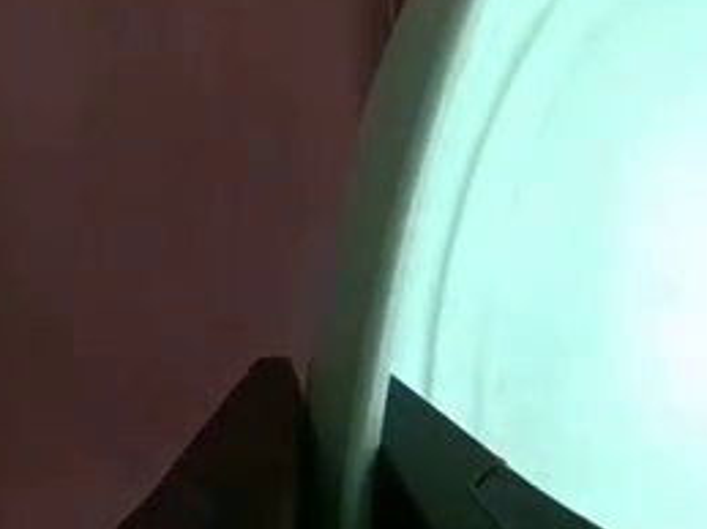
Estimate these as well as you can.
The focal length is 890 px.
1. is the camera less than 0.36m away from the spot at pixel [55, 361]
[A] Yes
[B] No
A
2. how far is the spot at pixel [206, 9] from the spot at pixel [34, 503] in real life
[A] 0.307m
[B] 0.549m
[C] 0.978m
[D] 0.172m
D
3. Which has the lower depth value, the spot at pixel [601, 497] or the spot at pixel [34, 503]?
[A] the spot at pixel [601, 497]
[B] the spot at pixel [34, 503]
A
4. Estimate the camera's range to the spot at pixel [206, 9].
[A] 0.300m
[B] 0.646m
A
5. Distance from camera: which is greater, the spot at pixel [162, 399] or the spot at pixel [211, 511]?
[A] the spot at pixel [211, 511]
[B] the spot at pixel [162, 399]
B
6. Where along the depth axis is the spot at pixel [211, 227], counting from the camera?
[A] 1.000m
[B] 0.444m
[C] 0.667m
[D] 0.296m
D
